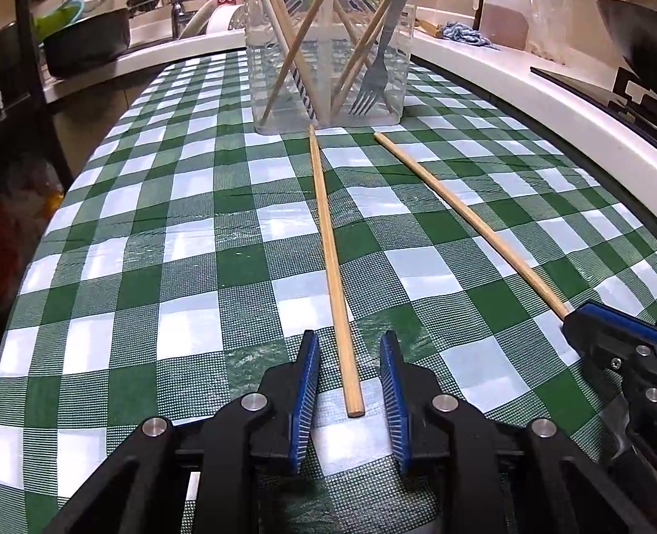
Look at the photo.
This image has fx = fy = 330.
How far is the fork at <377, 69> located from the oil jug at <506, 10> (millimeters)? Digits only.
659
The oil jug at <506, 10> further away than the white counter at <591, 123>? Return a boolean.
true
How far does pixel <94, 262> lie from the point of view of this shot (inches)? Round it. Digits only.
6
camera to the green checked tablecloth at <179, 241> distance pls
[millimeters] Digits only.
175
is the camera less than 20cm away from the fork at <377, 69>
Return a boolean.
false
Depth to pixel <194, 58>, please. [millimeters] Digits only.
569
